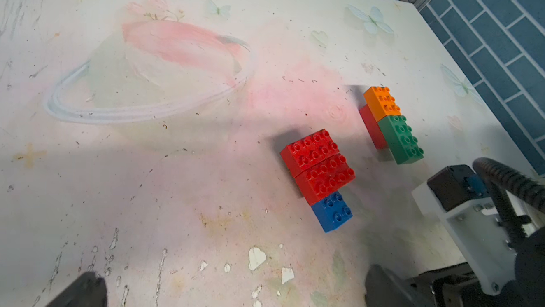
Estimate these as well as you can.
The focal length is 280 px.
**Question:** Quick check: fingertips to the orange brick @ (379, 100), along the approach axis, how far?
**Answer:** 11.8 inches

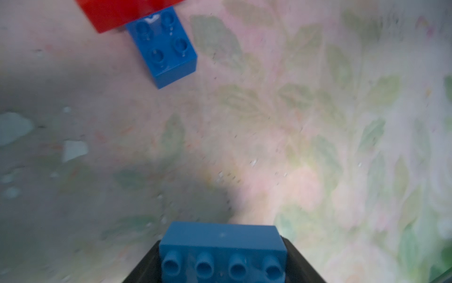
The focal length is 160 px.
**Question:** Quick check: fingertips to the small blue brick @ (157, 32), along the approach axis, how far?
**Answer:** 2.0 inches

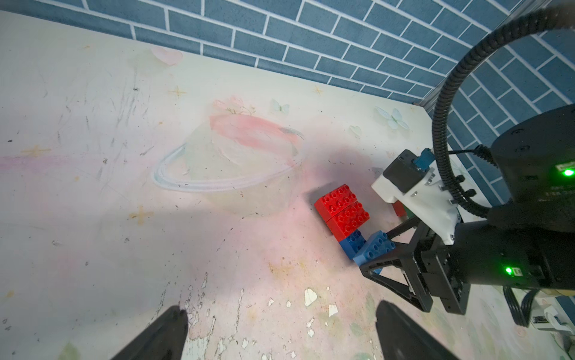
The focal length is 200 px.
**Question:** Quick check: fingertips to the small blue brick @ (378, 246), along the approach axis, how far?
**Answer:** 6.0 inches

